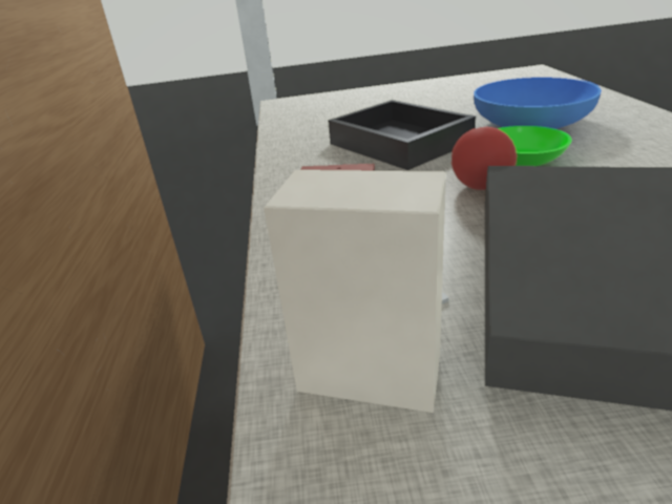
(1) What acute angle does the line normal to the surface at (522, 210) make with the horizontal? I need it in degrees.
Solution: 90°
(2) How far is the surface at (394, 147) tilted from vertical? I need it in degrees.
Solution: 0°
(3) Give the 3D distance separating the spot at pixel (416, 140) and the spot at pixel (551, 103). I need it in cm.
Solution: 27.2 cm
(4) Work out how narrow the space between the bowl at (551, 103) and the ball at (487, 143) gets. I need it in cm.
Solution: 11.1 cm
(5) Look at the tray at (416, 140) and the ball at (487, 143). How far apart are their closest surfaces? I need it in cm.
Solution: 6.3 cm
